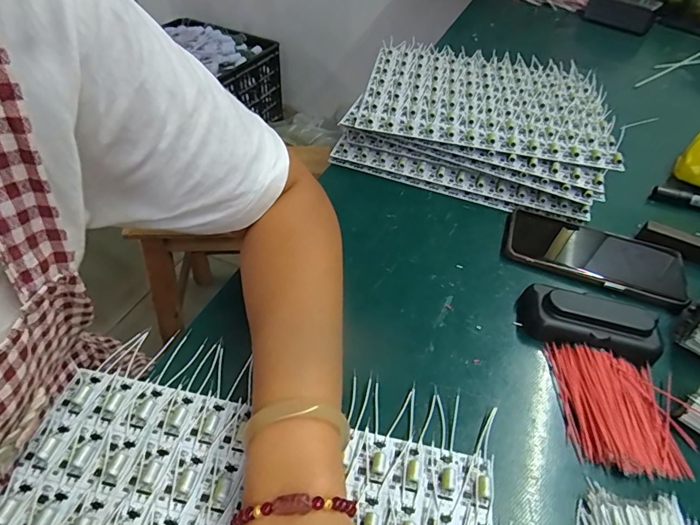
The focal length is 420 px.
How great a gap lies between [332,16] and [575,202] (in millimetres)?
1238

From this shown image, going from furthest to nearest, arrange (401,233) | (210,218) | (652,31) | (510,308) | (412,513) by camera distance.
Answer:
1. (652,31)
2. (401,233)
3. (510,308)
4. (210,218)
5. (412,513)

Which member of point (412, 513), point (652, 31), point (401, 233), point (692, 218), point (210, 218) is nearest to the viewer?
point (412, 513)

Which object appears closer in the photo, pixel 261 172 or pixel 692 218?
pixel 261 172

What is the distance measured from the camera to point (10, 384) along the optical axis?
18.6cm

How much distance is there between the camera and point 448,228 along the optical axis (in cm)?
44.0

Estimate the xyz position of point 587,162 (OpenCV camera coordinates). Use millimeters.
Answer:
(256, -108, 456)

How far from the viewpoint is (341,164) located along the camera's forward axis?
19.58 inches

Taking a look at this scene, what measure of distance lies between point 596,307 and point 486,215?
157 millimetres

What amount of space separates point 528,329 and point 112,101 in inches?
13.28

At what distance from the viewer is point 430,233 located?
0.432m

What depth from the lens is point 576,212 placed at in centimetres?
45.3

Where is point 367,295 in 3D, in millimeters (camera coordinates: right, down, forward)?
(16, 29, 370)

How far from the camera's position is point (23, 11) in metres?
0.168

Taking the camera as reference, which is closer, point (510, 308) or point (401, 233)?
point (510, 308)

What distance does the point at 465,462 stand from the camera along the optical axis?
0.283 m

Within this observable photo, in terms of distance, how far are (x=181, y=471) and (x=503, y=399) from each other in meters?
0.227

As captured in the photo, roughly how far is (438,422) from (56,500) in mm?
242

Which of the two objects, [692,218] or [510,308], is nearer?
[510,308]

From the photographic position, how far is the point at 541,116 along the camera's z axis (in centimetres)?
51.0

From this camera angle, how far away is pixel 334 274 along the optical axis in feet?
0.990

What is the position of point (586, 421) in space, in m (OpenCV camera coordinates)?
(0.169, 0.114, 0.304)

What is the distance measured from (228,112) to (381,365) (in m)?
0.208
